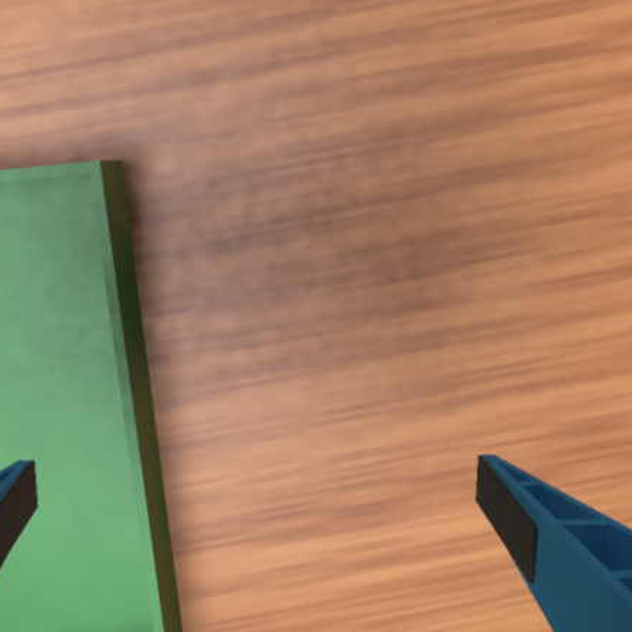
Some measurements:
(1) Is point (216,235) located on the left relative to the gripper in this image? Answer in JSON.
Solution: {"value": true}
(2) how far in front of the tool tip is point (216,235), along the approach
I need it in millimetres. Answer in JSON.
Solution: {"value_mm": 89}
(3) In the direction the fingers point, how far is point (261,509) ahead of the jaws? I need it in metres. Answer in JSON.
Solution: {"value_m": 0.09}
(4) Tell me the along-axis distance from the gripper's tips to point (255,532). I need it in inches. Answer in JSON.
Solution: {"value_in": 4}
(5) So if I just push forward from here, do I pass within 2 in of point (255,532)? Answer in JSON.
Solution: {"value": false}
